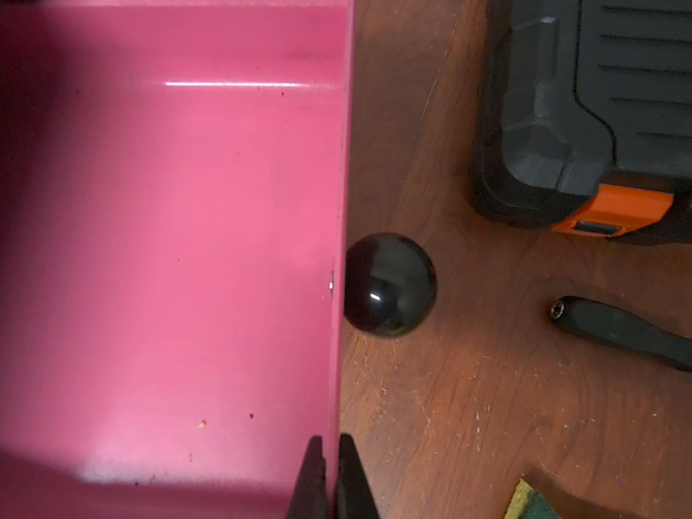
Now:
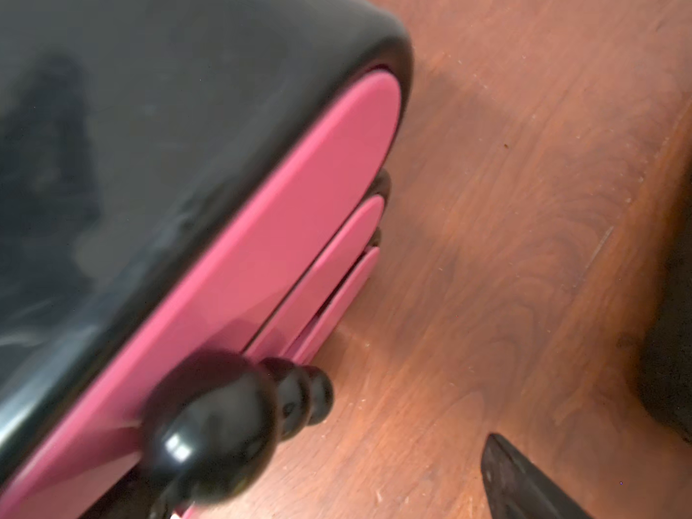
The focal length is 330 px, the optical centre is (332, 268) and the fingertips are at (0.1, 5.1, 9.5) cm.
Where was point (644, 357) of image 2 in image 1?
[469, 173]
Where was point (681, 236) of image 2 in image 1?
[483, 67]
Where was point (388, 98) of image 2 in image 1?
out of view
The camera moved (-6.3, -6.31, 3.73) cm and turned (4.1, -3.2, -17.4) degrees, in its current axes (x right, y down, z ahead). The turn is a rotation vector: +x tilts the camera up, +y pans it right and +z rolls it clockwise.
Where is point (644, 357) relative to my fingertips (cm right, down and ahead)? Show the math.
In image 1: (469, 173)
Lens distortion: small
Without the rotation = (469, 173) rotated by (-4.1, 3.2, 17.4) degrees = (508, 244)
Parallax in x = 508 - 644 = -136 px
Pixels from centre = 508 - 332 = 176 px
Depth = (focal length * move right - pixels from centre * move ahead) / parallax = (330 * (-6.3) - 176 * 3.73) / (-136) = (-2079 - 656.48) / (-136) = -2735.48 / (-136) = 20.1 cm
Right of the camera ~ 19.2 cm
Down from the camera ~ 5.1 cm
Offset = (right, down, depth) - fingertips = (19.2, 5.1, 20.1) - (0.1, 5.1, 9.5) = (19.1, 0.0, 10.6) cm
If I closed now, would that point be between the fingertips? no
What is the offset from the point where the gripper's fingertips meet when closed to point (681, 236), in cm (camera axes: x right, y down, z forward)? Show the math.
In image 1: (483, 67)
Lens distortion: small
Without the rotation = (483, 67) rotated by (-4.1, 3.2, 17.4) degrees = (550, 148)
Parallax in x = 550 - 681 = -131 px
Pixels from centre = 550 - 332 = 218 px
Depth = (focal length * move right - pixels from centre * move ahead) / parallax = (330 * (-6.3) - 218 * 3.73) / (-131) = (-2079 - 813.14) / (-131) = -2892.14 / (-131) = 22.1 cm
Right of the camera ~ 23.6 cm
Down from the camera ~ -1.9 cm
Offset = (right, down, depth) - fingertips = (23.6, -1.9, 22.1) - (0.1, 5.1, 9.5) = (23.5, -7.0, 12.6) cm
If I closed now, would that point be between the fingertips? no
